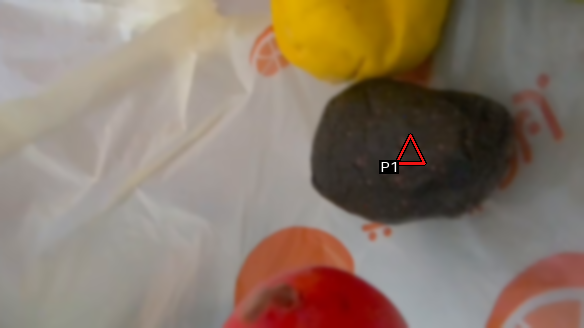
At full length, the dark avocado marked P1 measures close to 7.2 cm.
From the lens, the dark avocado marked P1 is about 12.3 cm away.
